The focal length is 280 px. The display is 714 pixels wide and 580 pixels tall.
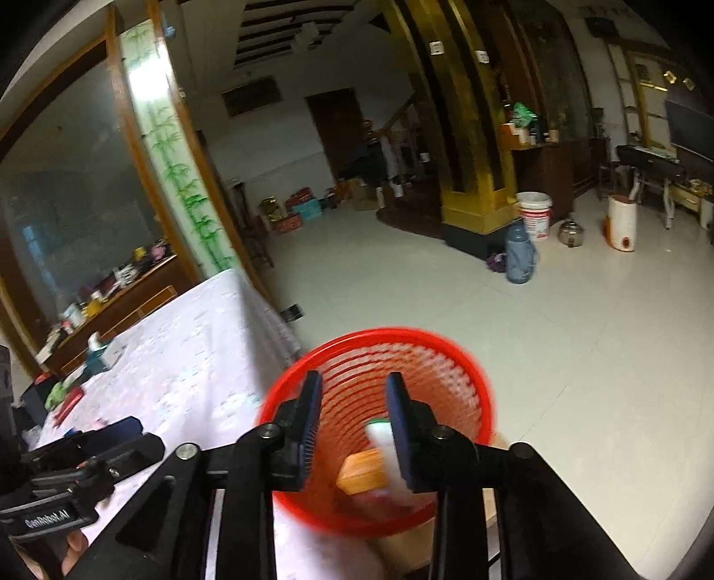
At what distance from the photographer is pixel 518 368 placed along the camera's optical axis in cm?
102.0

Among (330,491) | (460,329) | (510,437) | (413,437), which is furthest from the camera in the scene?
(460,329)

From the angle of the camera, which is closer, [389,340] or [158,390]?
[389,340]

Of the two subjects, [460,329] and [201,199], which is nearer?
[201,199]

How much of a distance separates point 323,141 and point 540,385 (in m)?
4.63

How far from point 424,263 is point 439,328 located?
0.74 metres

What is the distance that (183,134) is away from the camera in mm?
911

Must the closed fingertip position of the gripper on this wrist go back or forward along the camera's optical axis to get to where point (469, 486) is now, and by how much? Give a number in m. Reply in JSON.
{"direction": "back", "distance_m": 0.076}

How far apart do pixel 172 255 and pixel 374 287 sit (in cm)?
130.9

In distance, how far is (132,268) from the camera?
37.79 inches

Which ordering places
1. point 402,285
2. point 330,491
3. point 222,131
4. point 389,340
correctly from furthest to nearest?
1. point 222,131
2. point 402,285
3. point 389,340
4. point 330,491

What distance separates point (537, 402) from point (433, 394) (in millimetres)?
936

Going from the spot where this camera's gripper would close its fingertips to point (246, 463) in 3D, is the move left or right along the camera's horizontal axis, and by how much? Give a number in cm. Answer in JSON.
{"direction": "left", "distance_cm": 2.9}

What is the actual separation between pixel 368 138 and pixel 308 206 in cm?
172.1

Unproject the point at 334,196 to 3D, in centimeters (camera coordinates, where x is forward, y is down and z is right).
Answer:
(424.0, -182.1, -28.3)

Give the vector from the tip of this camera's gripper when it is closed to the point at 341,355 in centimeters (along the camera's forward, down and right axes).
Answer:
(16.4, 1.5, -1.3)

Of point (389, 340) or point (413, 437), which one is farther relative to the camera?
point (389, 340)

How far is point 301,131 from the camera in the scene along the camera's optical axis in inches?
151.74

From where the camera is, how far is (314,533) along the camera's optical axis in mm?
159

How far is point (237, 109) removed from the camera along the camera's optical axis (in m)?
3.28

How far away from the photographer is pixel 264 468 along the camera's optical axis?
0.208ft

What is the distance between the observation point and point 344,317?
172.6 cm

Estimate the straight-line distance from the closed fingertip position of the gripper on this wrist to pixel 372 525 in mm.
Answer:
107

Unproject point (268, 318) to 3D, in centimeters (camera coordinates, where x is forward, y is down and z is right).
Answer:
(62.5, 2.4, -19.6)

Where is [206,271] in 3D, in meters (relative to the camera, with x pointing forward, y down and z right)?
(1.230, -0.185, -0.728)

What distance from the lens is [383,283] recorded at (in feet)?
6.28

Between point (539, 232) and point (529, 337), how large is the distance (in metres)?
1.09
